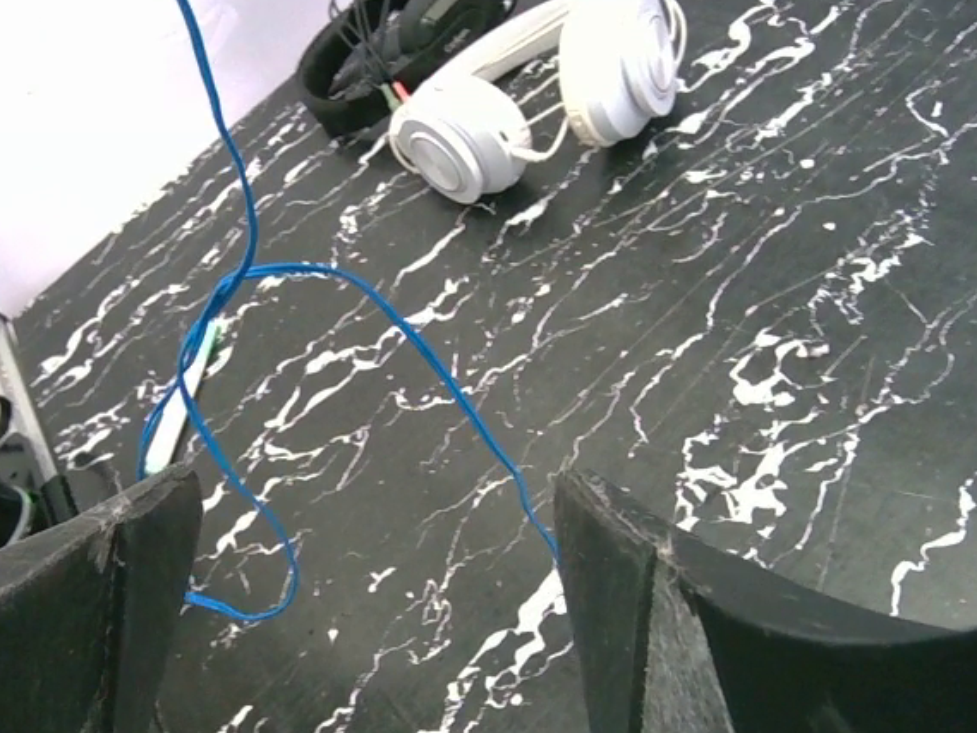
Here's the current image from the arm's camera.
Prompt: Of the white ear cup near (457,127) and the white headset, how many sit further right in the photo than the white headset: one or none?
Response: none

Prompt: If we want the white ear cup and the white headset less likely to touch, which way should the white ear cup be nudged sideways in the picture, right or left?
Response: left

